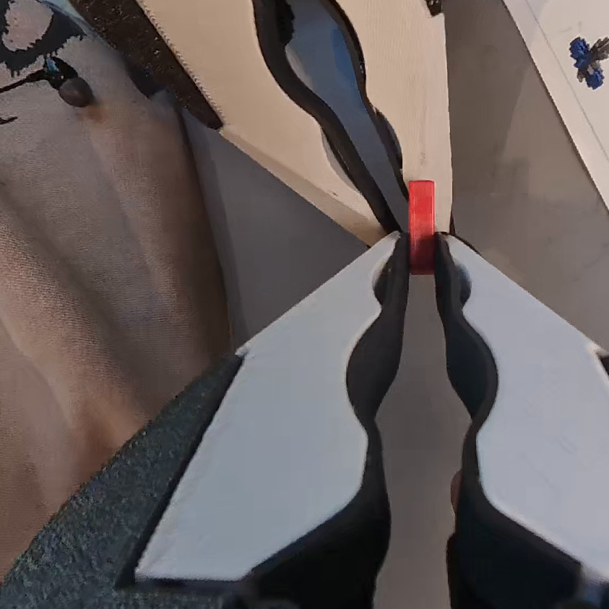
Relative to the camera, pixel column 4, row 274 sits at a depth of 24 cm.
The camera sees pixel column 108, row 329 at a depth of 25 cm.
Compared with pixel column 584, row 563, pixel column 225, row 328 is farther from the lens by 22 cm.
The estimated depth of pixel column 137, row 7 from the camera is 15 cm.
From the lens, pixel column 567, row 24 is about 15 cm away.
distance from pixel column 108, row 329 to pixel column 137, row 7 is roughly 13 cm
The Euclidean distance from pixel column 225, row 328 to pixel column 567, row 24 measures 19 cm.
